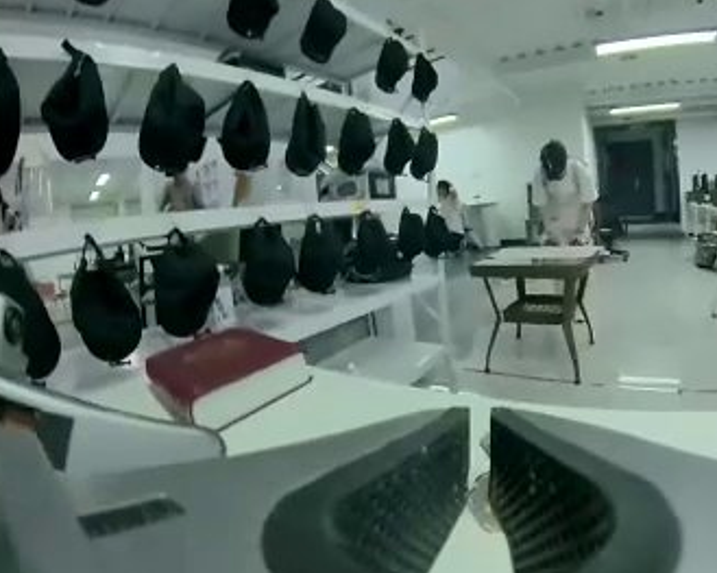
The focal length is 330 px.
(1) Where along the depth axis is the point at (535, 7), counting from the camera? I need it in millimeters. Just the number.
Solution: 2098
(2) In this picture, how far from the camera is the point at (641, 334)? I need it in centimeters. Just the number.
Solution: 165.6
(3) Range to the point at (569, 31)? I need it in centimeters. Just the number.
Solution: 237.5
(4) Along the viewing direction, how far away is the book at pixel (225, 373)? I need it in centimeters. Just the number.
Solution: 40.0
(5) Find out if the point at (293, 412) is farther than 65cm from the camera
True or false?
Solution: False.
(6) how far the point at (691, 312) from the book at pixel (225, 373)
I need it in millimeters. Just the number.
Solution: 2898
